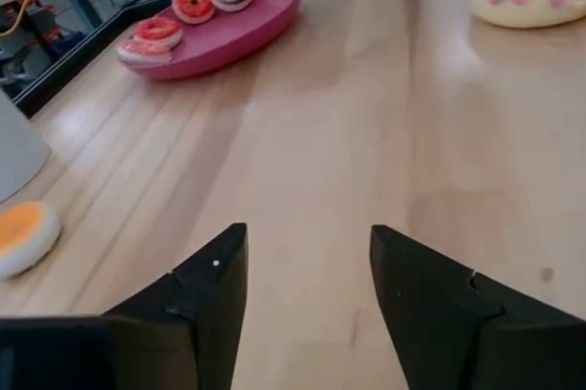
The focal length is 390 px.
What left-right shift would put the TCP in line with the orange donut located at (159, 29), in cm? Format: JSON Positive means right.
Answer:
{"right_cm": -13.7}
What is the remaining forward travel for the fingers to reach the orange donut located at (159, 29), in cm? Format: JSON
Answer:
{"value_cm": 35.0}
